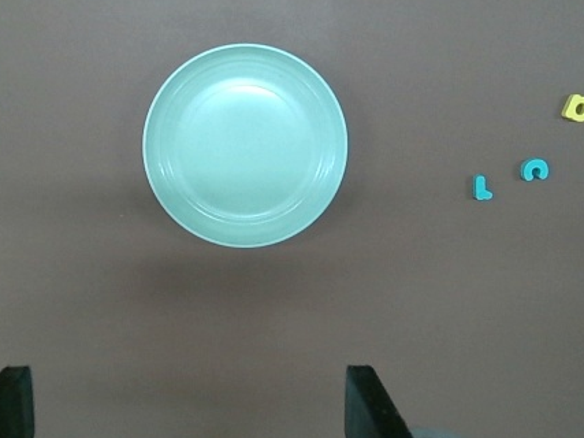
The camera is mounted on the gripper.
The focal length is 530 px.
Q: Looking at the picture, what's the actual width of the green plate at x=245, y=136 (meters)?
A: 0.197 m
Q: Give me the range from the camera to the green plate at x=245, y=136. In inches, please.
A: 20.8 in
